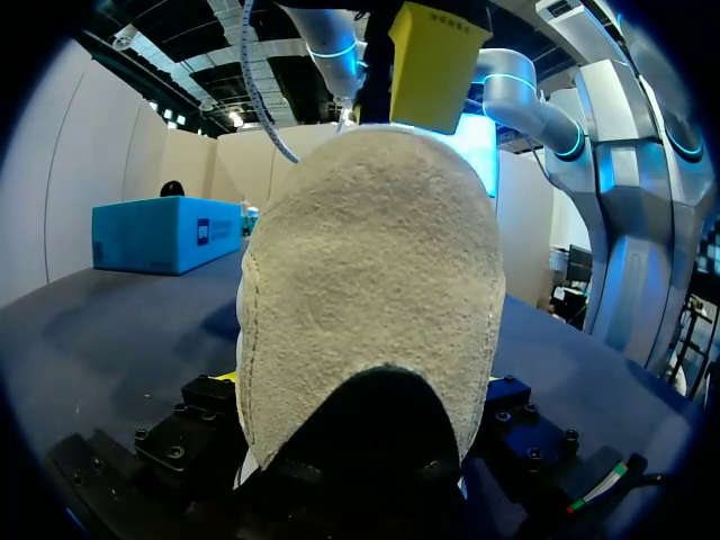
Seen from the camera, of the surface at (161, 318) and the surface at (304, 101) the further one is the surface at (304, 101).
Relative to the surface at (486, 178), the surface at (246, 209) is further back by 0.41 metres.
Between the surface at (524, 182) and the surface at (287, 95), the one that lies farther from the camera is the surface at (287, 95).
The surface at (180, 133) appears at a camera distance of 1.68 metres.
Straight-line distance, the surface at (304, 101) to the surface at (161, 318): 5.74 metres.
